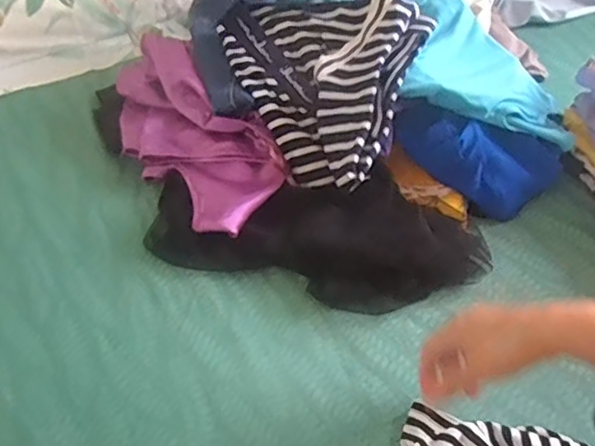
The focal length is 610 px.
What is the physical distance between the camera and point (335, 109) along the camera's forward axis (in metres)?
0.71

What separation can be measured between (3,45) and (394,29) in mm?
590

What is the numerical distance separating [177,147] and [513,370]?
1.569 ft

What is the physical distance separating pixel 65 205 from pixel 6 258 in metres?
0.10

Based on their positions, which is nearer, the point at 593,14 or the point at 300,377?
the point at 300,377

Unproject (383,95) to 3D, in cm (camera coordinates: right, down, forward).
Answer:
(9.5, -13.7, 68.2)

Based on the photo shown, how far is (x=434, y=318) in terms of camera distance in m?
0.62

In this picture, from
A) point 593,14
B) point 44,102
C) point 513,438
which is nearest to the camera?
point 513,438

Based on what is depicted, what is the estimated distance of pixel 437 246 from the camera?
0.64 meters

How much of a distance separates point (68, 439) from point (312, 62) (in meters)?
0.50

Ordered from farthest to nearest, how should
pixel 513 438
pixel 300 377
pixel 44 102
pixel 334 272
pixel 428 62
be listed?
pixel 44 102 > pixel 428 62 > pixel 334 272 > pixel 300 377 > pixel 513 438

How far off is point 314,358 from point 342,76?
320mm

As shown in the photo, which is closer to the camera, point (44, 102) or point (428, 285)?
point (428, 285)

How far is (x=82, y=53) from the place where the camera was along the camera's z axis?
99.0 centimetres

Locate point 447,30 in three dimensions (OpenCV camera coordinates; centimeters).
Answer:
(18.5, -23.3, 77.1)

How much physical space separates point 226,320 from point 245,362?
0.185ft

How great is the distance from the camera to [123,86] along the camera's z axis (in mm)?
826

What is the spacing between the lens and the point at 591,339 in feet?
1.36

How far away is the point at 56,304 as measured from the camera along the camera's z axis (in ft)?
2.11

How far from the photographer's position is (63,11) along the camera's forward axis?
973 millimetres

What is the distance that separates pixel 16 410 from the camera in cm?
56.3

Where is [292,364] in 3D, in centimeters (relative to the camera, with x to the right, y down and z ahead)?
(-0.4, 13.9, 58.1)
